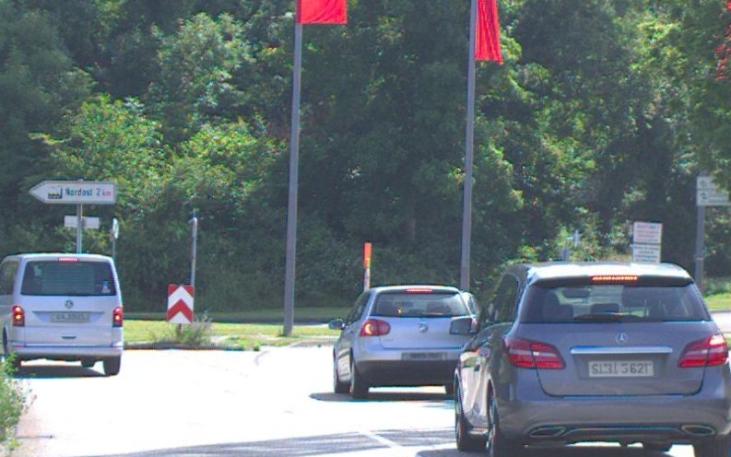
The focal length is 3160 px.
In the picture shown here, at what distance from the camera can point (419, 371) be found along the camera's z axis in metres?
39.8

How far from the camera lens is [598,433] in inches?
867

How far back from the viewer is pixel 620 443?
72.1ft

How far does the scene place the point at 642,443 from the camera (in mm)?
21969

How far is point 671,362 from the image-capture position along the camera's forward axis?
22056 mm

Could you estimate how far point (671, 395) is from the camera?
870 inches

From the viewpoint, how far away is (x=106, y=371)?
1960 inches

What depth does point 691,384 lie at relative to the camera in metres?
22.1
